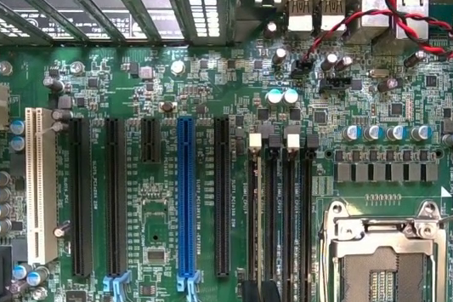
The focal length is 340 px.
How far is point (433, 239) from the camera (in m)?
0.198
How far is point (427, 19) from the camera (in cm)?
13.0
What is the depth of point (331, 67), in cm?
19.6
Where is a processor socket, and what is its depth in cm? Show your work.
Location: (386, 276)
Edges: (320, 276), (445, 276)
Span in pixels = 445 - 320 = 125 px
Physical span ~ 7.6 cm
Distance = focal length * physical span / span in pixels = 340 * 7.6 / 125 = 20.7 cm
